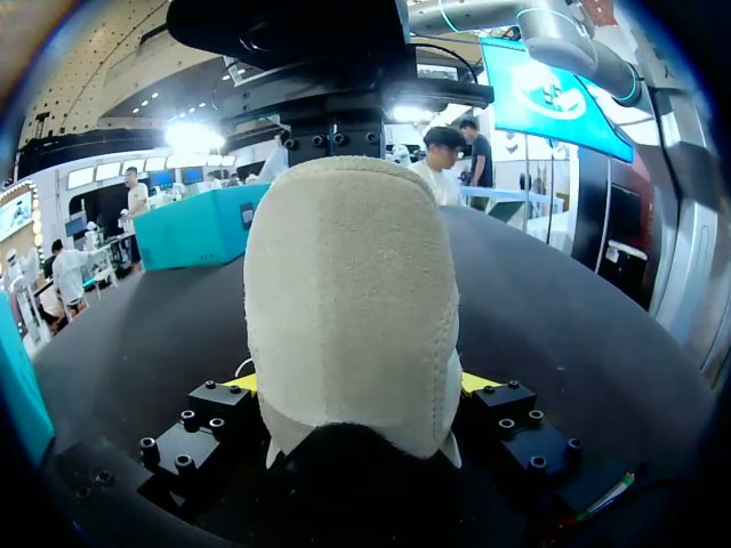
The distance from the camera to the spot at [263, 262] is 5.9 cm.
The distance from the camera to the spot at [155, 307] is 25.0 cm.
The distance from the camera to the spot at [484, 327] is 18.7 cm.
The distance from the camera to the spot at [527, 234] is 47.6 cm.
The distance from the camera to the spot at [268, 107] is 8.2 cm.
